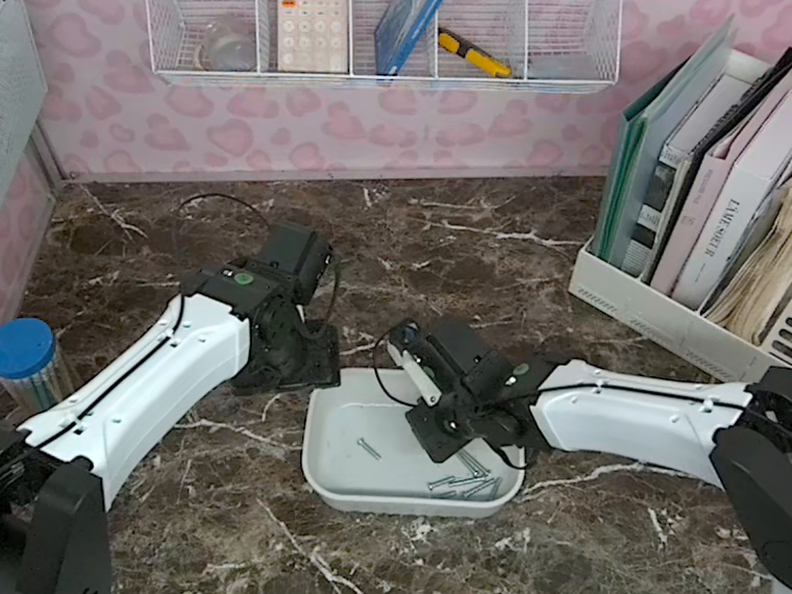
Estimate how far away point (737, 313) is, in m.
0.93
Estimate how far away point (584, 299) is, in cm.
107.3
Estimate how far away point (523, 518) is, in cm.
88.8
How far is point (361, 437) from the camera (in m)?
0.95
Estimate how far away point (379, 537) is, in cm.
87.7
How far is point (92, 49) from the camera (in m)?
1.10
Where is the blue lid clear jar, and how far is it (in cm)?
(20, 351), 79.4 cm
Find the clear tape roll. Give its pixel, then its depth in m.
(221, 52), 0.956 m
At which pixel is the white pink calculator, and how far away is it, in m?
(312, 5), 0.966 m
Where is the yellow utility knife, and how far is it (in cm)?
(449, 42), 100.6 cm
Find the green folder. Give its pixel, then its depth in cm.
(646, 126), 84.5 cm
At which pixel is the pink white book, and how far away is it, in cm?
(755, 153), 88.9 cm
